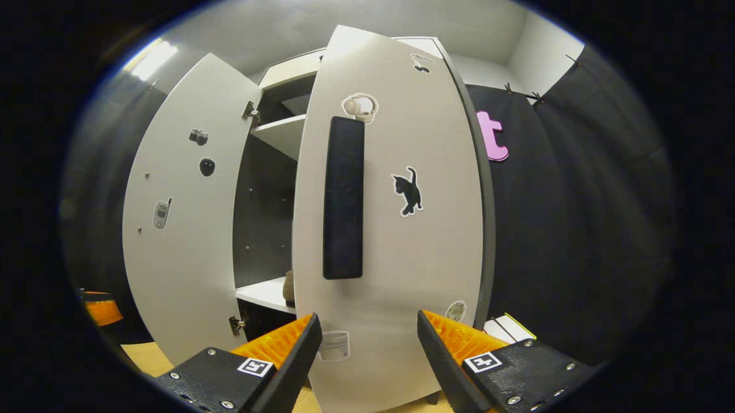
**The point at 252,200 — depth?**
The camera sees the point at 252,200 at a depth of 0.491 metres.

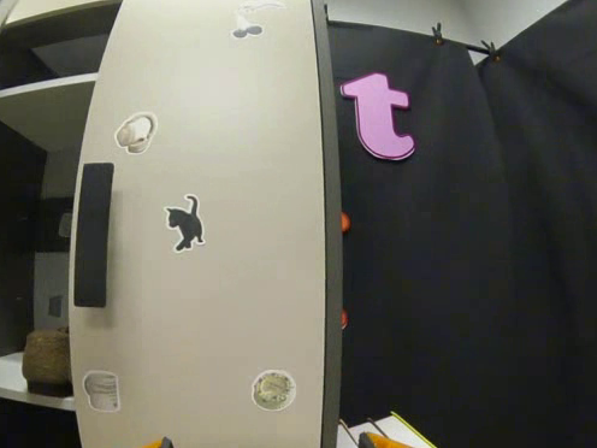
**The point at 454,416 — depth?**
The camera sees the point at 454,416 at a depth of 0.777 metres.

